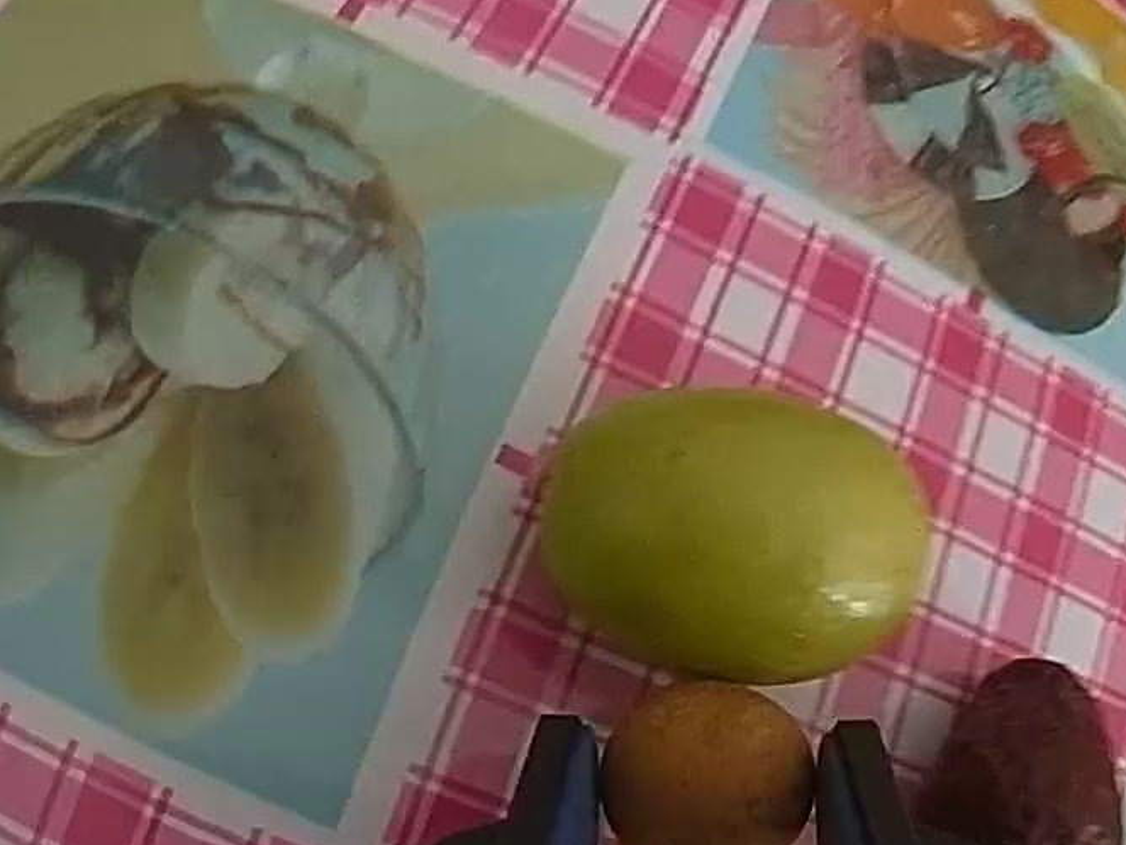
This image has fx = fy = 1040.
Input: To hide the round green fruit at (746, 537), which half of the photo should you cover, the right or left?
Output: right
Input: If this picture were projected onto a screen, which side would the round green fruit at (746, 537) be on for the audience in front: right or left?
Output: right
